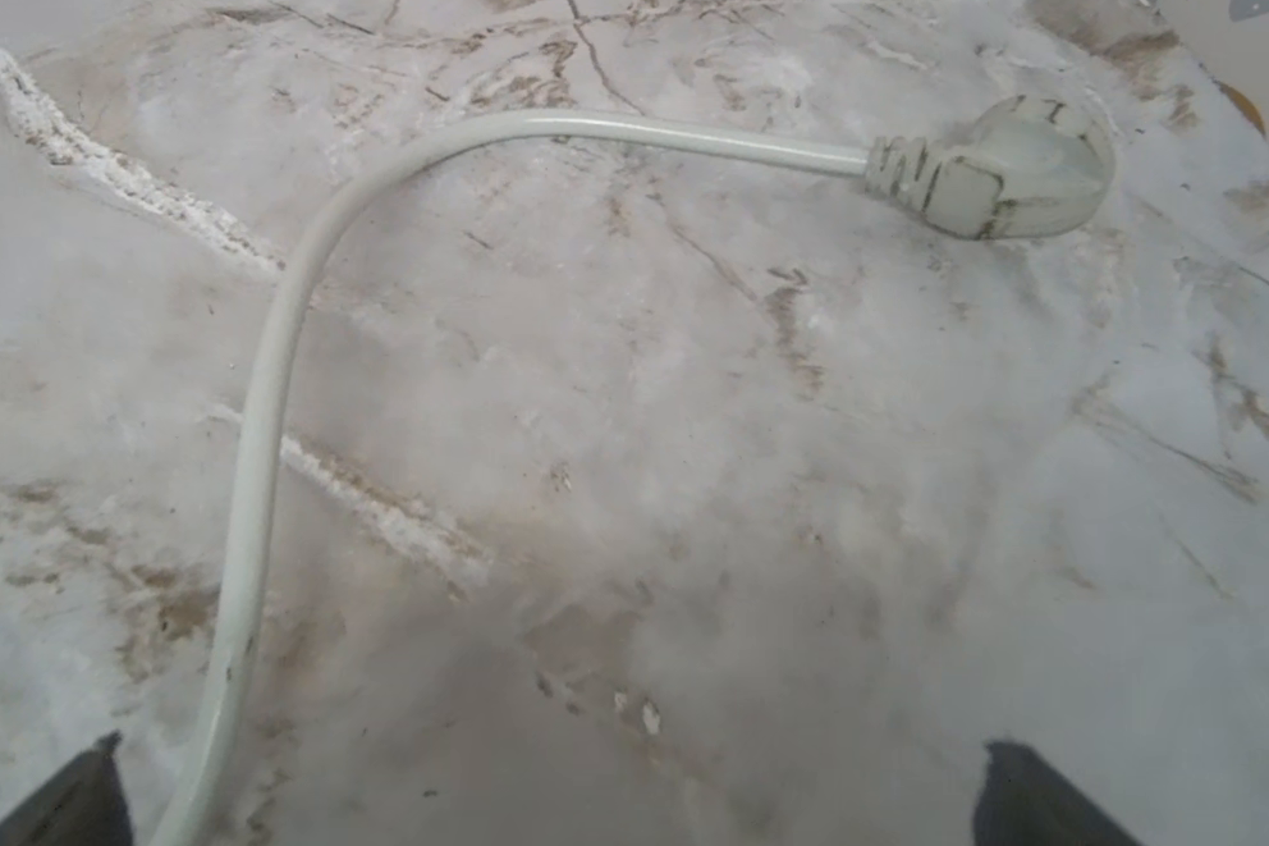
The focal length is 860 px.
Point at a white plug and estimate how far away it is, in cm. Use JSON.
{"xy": [1021, 177], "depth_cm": 20.4}
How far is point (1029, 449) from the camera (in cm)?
19.0
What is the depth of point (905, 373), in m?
0.200
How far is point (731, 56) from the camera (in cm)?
26.6
